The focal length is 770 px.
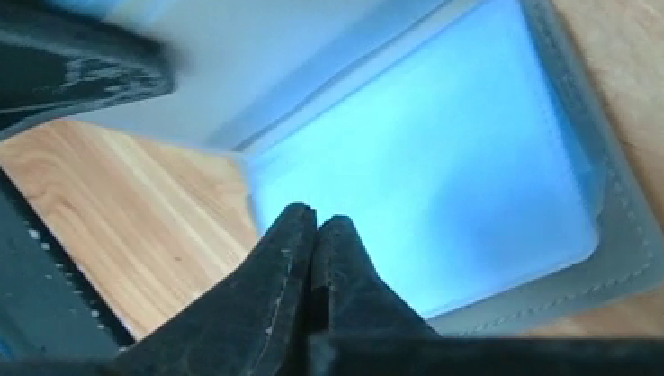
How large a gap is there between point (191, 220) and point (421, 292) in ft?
0.312

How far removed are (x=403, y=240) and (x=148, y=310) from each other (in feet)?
0.406

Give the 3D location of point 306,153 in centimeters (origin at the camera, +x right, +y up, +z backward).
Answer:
(-0.6, 0.9, -19.8)

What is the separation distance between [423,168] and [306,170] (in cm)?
3.7

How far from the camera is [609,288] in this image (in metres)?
0.159

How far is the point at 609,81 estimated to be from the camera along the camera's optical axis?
15.2 centimetres

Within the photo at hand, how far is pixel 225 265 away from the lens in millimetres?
239

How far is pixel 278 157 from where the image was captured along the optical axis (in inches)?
8.11

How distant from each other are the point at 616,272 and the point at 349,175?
0.065m

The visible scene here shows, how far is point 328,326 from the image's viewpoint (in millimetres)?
92

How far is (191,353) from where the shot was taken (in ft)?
0.266

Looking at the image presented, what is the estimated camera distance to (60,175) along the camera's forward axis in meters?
0.292

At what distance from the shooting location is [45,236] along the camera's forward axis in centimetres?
30.7

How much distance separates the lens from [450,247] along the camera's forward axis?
0.169 m

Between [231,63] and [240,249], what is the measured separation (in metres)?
0.078

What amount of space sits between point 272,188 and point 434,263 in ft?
0.181

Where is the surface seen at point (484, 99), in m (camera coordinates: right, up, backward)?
(0.032, 0.018, -0.160)

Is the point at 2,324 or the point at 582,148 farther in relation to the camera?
the point at 2,324

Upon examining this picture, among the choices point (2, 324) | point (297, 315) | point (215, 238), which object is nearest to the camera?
point (297, 315)

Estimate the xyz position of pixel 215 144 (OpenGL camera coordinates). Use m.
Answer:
(-0.030, 0.012, -0.203)

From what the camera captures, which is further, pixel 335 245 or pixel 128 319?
pixel 128 319

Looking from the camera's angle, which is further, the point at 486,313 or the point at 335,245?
the point at 486,313

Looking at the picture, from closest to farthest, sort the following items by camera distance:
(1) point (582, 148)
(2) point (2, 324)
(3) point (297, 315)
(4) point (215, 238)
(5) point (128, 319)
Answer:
(3) point (297, 315) < (1) point (582, 148) < (4) point (215, 238) < (5) point (128, 319) < (2) point (2, 324)
